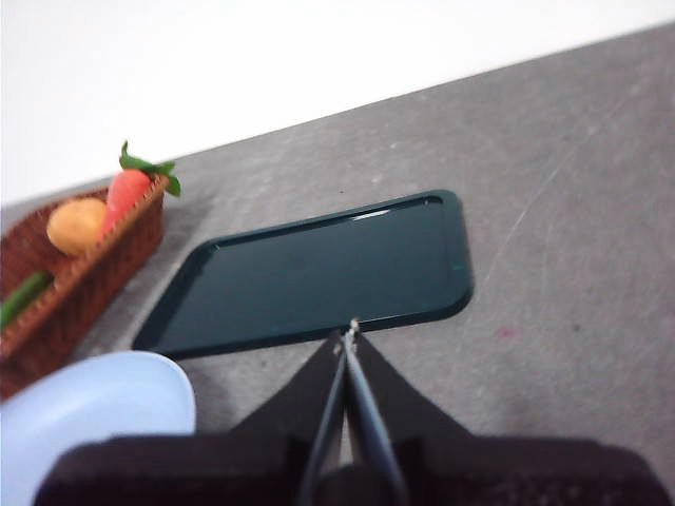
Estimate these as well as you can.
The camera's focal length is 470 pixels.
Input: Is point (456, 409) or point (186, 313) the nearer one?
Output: Point (456, 409).
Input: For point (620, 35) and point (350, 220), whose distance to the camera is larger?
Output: Point (620, 35).
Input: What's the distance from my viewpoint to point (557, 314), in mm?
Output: 274 millimeters.
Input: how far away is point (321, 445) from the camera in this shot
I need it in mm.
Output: 85 millimeters.
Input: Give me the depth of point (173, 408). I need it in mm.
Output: 298 millimeters.
